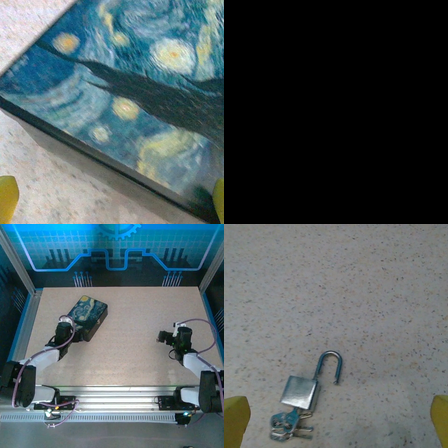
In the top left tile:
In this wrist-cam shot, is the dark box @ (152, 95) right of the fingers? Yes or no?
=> yes
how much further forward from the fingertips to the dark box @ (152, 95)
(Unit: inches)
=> 2 in
